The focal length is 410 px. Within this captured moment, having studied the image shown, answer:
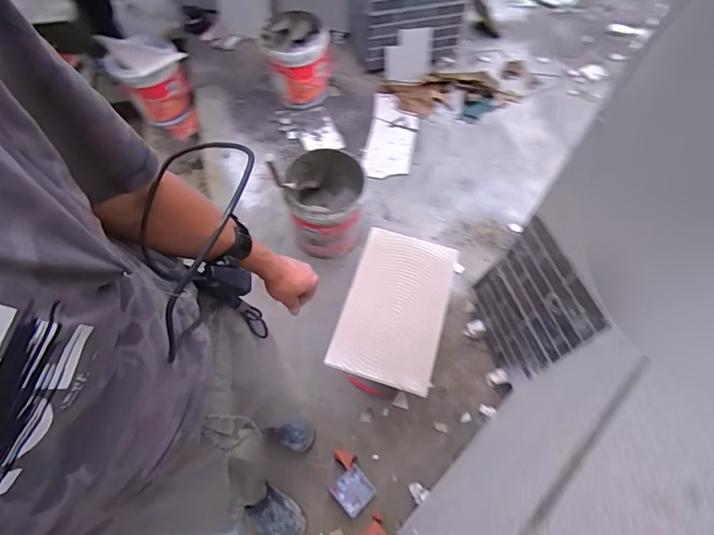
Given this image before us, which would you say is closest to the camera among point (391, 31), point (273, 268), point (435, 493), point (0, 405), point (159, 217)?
point (0, 405)

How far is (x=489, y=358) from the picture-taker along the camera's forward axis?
1518 millimetres

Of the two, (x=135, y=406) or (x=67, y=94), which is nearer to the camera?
(x=67, y=94)

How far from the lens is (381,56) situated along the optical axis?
7.512ft

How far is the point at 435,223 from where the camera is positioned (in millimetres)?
1843

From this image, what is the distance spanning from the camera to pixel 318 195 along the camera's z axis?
1.675 metres

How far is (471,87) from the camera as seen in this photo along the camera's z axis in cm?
222.0

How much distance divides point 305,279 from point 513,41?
2442 mm

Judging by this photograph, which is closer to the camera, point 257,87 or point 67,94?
point 67,94

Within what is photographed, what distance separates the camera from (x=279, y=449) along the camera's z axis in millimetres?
1305

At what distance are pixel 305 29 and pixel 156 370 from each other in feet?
6.822

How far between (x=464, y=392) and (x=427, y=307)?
1.328 feet

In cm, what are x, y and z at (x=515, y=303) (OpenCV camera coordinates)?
(49.3, 11.2, 127.0)

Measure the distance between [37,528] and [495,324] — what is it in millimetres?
1351

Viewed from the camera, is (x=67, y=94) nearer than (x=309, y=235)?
Yes

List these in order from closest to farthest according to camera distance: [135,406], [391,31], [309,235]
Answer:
[135,406] → [309,235] → [391,31]

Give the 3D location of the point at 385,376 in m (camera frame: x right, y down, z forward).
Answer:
(0.081, 0.305, 1.144)

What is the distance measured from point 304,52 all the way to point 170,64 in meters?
0.785

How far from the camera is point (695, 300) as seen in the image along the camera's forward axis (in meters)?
0.931

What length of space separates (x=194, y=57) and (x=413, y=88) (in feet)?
4.437

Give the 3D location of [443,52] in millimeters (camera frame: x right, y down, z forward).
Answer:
(482, -1201, 2280)

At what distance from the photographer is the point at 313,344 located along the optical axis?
59.23 inches

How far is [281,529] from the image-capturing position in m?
1.188
